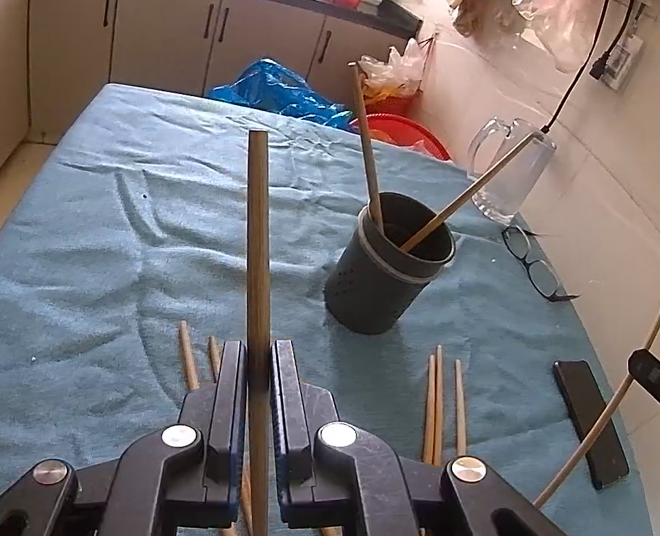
Input: At which pixel can you see a long tan chopstick, and how far away, in inches?
Output: (257, 254), 4.5 in
Input: Where in the image do you see a dark grey cylindrical holder, and how far from the camera (in inches)?
Output: (388, 271), 12.3 in
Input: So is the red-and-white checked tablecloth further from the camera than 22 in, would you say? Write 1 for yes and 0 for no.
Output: This image doesn't seem to have a red-and-white checked tablecloth in it.
